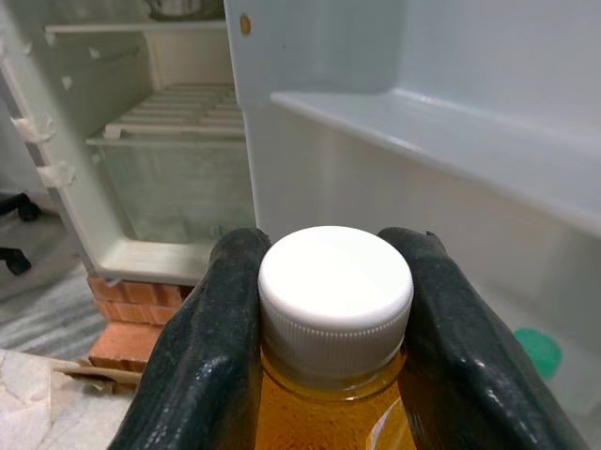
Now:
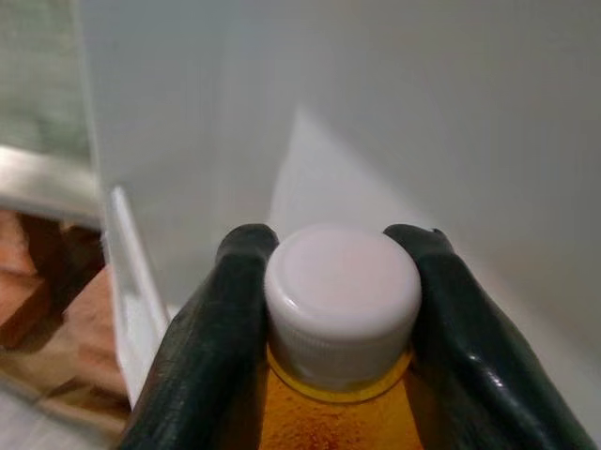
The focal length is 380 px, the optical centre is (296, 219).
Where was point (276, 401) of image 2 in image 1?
moved
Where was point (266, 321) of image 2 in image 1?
on the gripper
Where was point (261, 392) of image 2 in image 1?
on the gripper
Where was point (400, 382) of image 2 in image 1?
on the gripper
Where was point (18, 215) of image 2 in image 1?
[180, 288]
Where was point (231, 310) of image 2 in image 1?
on the gripper
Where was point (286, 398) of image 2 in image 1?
moved
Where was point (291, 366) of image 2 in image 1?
on the gripper
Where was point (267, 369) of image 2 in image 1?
on the gripper
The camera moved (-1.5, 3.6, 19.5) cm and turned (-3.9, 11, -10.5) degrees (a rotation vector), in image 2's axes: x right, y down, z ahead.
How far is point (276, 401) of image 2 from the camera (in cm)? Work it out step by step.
Match in image 1: it moved, so can't triangulate
Estimated depth ≈ 6.9 cm
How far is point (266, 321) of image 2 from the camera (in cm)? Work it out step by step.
Match in image 1: it moves with the camera, so can't triangulate
Estimated depth ≈ 6.5 cm
